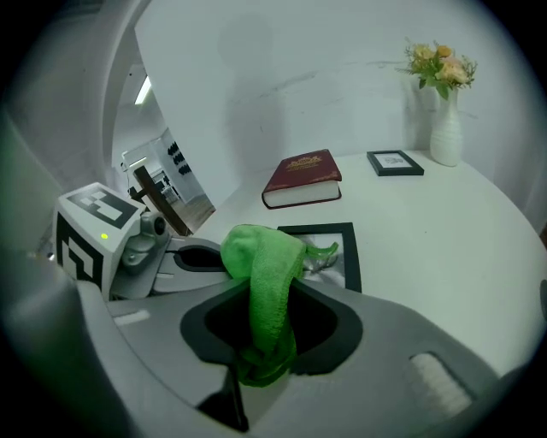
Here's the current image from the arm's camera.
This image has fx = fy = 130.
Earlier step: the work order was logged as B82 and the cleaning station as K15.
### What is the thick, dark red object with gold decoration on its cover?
It is a hardcover book.

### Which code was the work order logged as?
B82

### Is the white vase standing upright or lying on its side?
The white vase is standing upright.

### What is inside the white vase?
A bunch of flowers

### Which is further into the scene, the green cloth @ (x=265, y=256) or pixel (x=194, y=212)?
Pixel (x=194, y=212), by depth.

